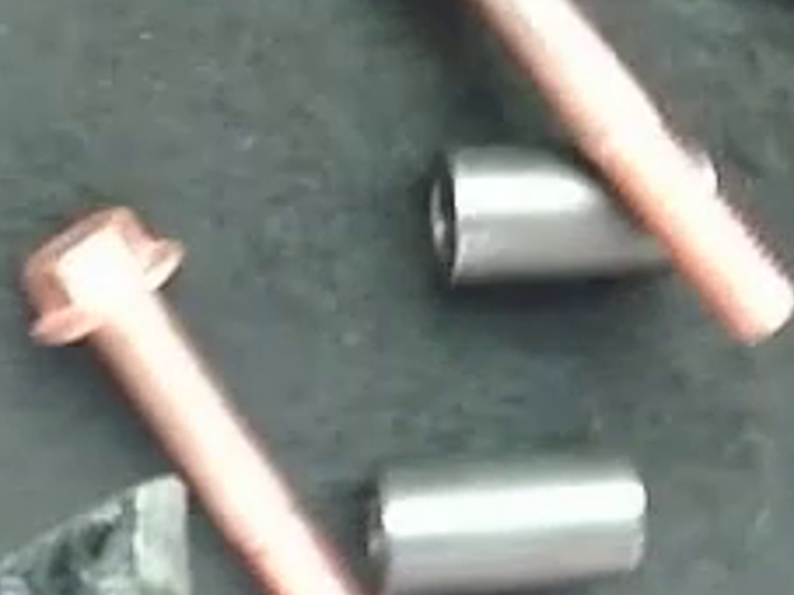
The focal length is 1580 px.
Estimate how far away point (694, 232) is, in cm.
18.6
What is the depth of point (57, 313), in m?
0.195
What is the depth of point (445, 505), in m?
0.205
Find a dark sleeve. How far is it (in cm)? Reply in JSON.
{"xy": [508, 530], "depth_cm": 20.4}
